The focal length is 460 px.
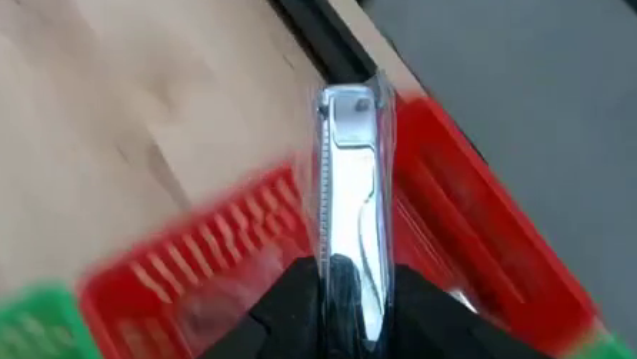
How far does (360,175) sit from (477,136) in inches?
48.99

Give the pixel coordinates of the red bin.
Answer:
[476, 223]

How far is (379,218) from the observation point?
0.09m

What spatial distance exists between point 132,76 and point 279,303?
0.680 ft

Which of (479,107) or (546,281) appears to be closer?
(546,281)

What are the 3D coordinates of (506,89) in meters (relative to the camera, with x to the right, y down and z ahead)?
(0.528, -0.252, 1.330)

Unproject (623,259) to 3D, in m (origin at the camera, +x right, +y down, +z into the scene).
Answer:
(0.772, 0.203, 1.184)

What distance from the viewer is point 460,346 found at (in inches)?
2.55

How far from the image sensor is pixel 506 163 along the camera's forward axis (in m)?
1.24

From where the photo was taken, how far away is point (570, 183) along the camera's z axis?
1244mm

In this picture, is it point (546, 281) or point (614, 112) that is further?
point (614, 112)

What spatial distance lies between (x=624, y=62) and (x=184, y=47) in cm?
156.1

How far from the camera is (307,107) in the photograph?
25.3cm

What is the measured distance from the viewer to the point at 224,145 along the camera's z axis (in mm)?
240

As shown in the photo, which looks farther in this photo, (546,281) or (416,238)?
(416,238)

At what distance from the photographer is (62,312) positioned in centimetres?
15.0

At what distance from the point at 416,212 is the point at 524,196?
3.587 ft

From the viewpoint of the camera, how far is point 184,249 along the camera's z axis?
176 mm

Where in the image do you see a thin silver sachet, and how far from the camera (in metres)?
[347,182], 0.090 metres
